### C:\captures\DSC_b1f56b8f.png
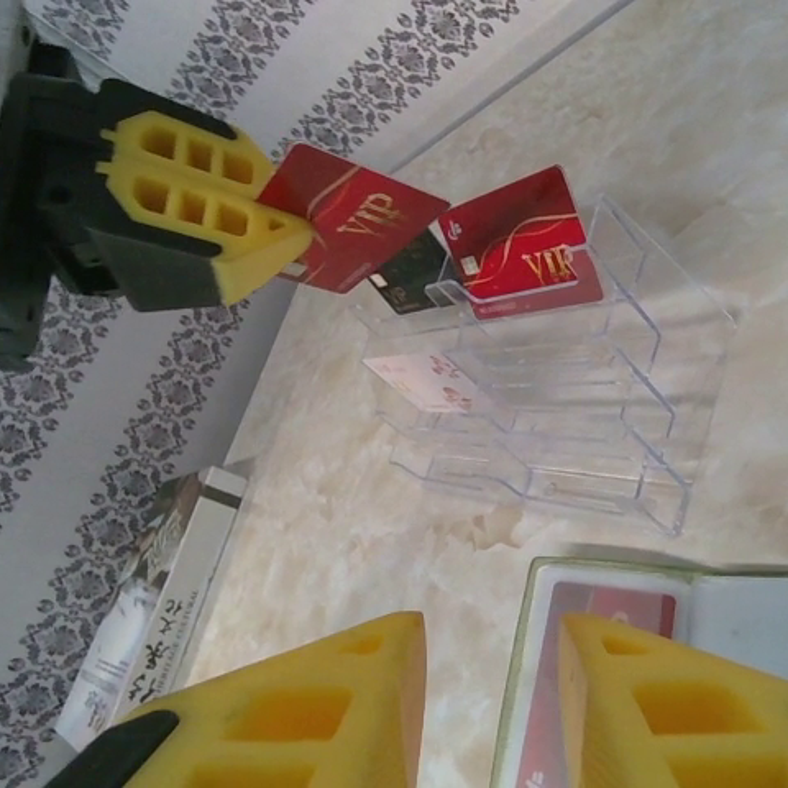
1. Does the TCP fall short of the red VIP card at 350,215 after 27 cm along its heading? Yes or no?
no
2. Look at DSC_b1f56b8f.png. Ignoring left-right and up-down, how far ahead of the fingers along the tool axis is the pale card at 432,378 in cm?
26.0 cm
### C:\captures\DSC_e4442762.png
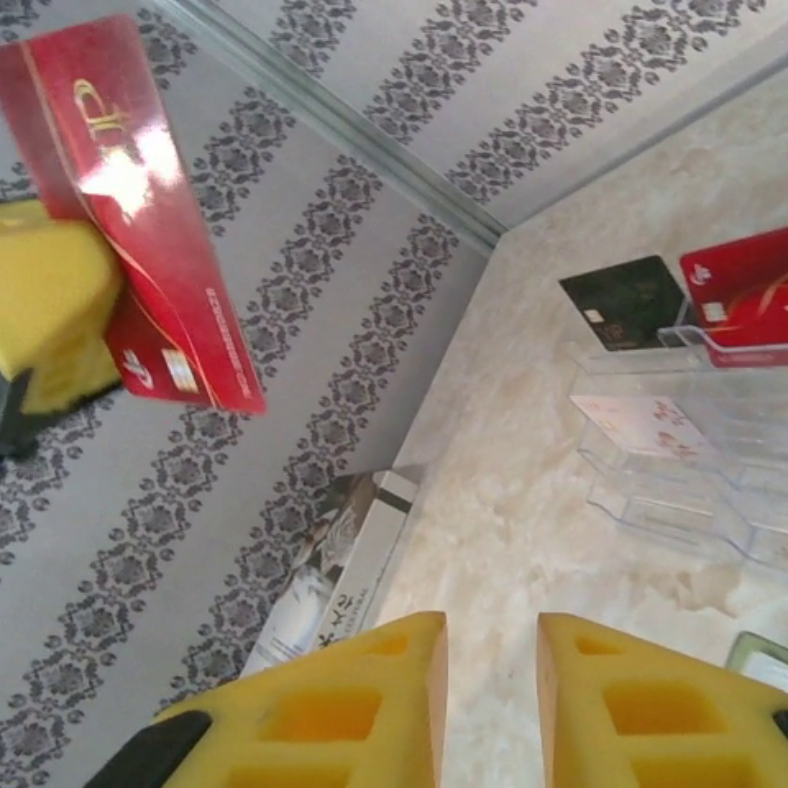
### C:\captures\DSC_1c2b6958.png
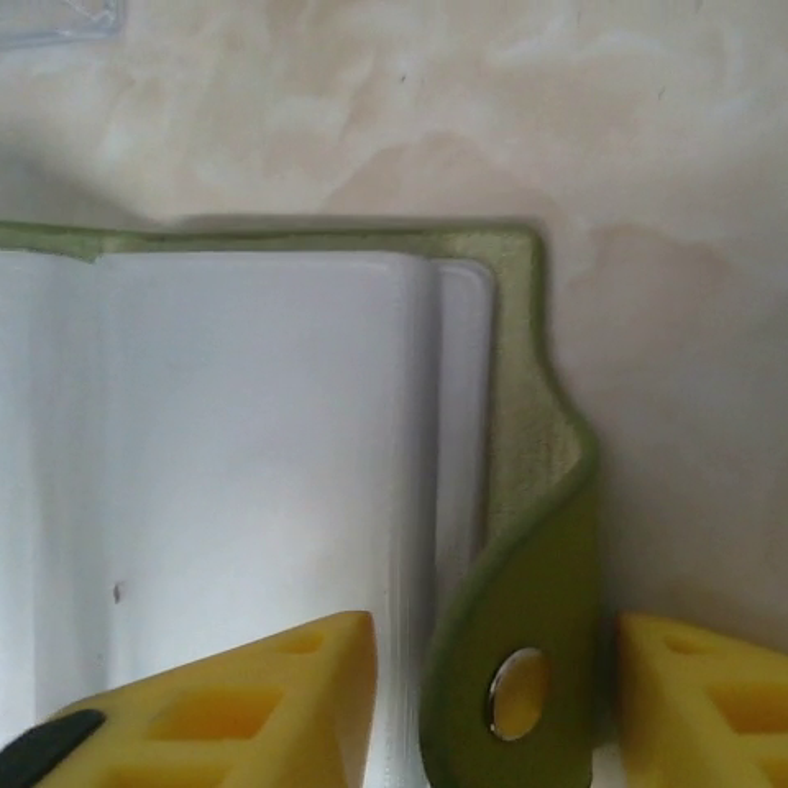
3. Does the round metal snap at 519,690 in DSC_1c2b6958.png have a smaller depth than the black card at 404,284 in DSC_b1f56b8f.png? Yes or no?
yes
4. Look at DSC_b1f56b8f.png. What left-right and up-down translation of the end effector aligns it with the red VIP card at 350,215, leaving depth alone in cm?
left: 4.7 cm, up: 3.4 cm
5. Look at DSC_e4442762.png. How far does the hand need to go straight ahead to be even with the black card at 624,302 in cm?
26.1 cm
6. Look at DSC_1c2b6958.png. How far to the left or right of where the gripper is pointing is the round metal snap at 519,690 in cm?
right: 0.3 cm
